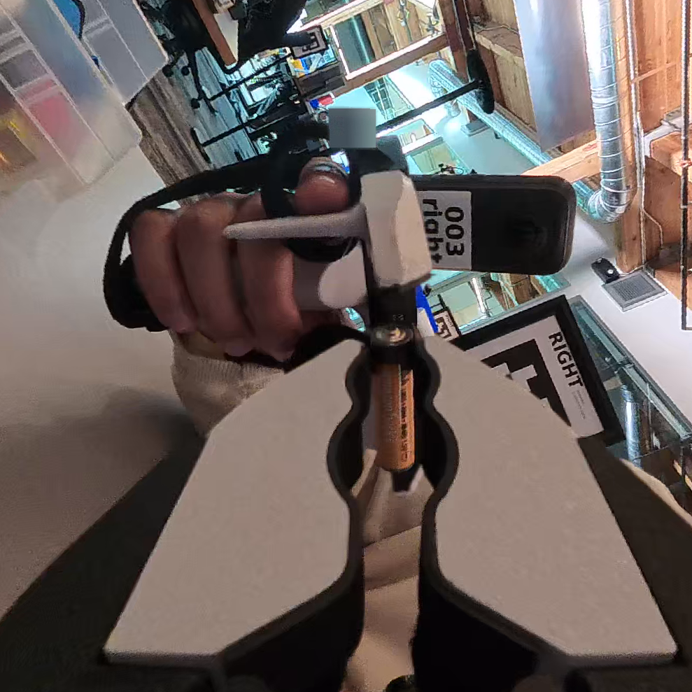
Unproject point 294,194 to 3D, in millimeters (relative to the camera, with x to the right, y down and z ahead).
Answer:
(-16, -50, 197)

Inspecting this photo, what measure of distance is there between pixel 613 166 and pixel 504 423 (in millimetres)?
4641

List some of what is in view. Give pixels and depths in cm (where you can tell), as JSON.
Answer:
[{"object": "clear plastic box", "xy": [19, 65]}, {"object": "orange battery", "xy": [395, 418], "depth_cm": 13.9}]

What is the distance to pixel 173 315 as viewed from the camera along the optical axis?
0.241 m

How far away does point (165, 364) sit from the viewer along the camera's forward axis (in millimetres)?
502

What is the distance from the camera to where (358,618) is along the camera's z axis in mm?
72

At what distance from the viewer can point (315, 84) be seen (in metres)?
3.933

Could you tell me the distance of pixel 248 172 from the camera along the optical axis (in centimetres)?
22.3

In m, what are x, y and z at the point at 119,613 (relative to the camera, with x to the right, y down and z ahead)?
(-0.026, 0.032, 0.067)

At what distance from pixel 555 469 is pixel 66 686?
0.069 meters

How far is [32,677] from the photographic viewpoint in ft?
0.202

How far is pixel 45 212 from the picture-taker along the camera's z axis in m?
0.434

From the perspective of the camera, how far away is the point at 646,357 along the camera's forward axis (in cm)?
436.5
